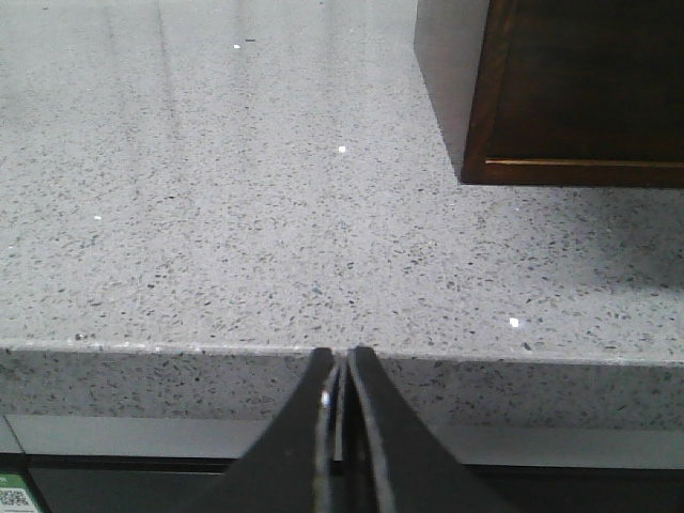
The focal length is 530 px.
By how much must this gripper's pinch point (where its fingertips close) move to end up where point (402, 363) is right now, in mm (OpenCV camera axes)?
(22, 13, 74)

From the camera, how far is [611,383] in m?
0.190

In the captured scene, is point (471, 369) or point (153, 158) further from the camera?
point (153, 158)

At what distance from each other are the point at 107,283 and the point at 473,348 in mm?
149

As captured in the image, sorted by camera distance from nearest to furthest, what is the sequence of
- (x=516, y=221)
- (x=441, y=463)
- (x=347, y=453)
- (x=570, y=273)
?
1. (x=441, y=463)
2. (x=347, y=453)
3. (x=570, y=273)
4. (x=516, y=221)

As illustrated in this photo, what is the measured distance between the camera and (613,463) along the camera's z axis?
21.5 centimetres

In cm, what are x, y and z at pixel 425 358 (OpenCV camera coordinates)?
(3.0, 4.4, 18.9)

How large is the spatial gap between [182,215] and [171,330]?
0.260ft

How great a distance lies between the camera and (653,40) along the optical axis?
238 millimetres

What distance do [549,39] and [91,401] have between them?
9.73 inches

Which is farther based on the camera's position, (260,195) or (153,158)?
(153,158)

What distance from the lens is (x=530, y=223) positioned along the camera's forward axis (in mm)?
253

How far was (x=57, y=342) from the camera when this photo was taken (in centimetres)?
19.4

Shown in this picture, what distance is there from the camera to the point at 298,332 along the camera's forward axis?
19.7cm

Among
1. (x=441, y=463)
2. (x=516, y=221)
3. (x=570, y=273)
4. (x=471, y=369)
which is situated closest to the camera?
(x=441, y=463)

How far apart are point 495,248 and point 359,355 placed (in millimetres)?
147

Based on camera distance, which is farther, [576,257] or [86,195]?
[86,195]

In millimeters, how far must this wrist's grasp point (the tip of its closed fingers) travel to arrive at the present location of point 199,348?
92

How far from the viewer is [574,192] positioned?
10.86 inches

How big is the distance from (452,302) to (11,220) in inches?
8.36

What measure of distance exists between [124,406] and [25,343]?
0.142 ft

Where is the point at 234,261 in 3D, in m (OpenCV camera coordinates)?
(-0.047, 0.011, 0.231)

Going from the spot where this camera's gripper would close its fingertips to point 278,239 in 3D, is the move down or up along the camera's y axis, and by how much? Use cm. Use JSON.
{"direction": "up", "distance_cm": 3.1}

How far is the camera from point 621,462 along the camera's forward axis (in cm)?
21.5

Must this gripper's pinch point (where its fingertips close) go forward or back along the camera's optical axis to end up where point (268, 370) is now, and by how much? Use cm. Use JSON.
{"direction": "forward", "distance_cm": 7.9}

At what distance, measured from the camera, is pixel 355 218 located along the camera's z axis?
258 mm

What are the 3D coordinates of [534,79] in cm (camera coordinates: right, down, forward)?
(9.1, -7.4, 25.1)
